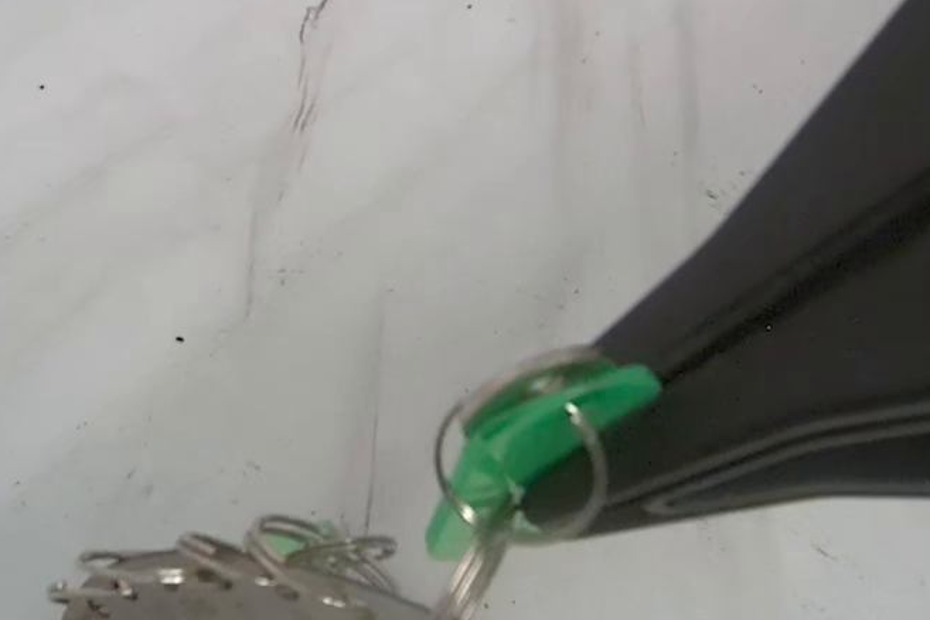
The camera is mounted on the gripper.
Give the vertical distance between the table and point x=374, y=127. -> around 0.0 inches
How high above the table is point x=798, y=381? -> around 7.6 inches
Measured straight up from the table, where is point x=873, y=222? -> around 8.1 inches
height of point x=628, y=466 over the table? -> around 6.9 inches
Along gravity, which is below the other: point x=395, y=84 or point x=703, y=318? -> point x=395, y=84
